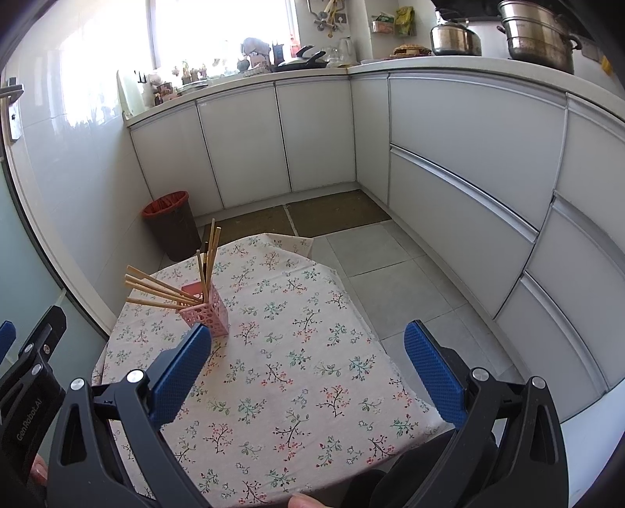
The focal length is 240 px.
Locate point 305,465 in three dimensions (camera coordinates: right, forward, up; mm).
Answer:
(-5, 254, -302)

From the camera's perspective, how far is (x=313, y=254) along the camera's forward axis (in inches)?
41.23

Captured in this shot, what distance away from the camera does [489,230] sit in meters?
0.529

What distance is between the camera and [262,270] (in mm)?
604

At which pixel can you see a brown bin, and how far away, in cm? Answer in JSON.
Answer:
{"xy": [172, 225], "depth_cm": 100.5}

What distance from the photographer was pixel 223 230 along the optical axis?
1.284m

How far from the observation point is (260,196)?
133.7cm

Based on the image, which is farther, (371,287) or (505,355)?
(371,287)

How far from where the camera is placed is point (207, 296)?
41.1cm

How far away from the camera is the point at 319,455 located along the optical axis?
0.266m

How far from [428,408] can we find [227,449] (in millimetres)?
341

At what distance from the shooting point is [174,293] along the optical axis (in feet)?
1.318

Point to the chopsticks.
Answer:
[164,289]

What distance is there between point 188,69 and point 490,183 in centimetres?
189.0

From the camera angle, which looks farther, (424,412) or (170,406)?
(424,412)

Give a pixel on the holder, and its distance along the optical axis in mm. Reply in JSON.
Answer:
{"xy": [205, 311], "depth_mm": 408}

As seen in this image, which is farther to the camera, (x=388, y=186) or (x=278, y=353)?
(x=388, y=186)

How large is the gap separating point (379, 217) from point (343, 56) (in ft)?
3.723

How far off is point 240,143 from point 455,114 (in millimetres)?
1002

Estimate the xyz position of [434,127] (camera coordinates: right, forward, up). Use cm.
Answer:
(40.8, 61.9, 42.2)
